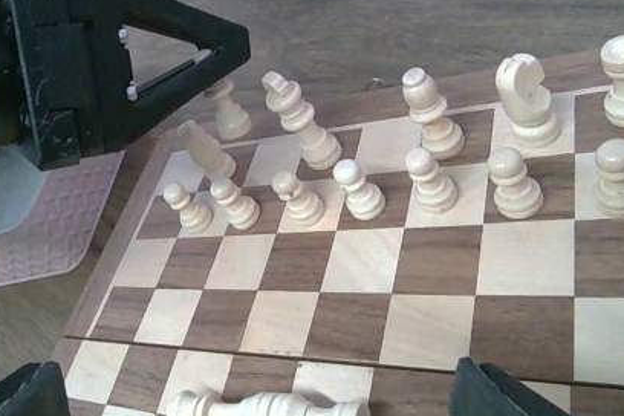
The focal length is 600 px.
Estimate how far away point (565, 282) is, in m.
0.192
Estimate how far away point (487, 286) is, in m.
0.205
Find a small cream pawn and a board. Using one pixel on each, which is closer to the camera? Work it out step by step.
Small cream pawn: at (517, 193), depth: about 20.8 cm
Board: at (606, 311), depth: about 18.0 cm
Comparison: 18.0 < 20.8
Closer to the camera: board
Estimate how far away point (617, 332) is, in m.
0.175
